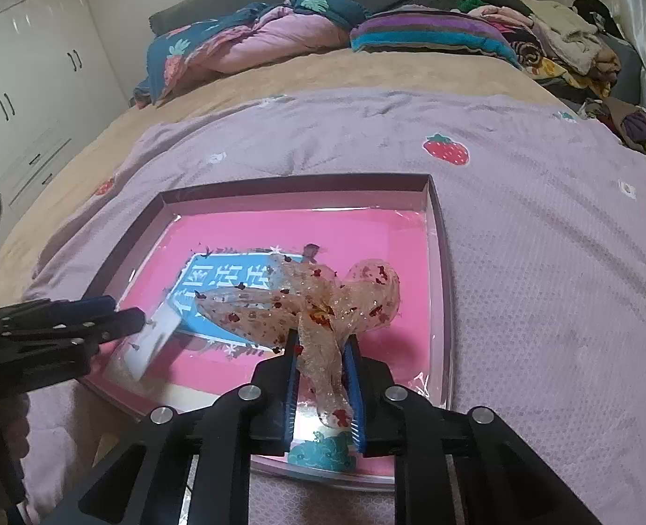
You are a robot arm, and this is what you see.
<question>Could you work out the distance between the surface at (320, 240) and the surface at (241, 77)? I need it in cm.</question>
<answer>Roughly 96.9 centimetres</answer>
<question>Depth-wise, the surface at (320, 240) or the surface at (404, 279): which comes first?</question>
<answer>The surface at (404, 279)</answer>
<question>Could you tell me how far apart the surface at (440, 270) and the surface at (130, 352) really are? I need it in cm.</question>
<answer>Roughly 24.6 centimetres</answer>
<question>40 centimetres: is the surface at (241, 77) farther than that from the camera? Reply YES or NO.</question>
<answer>YES</answer>
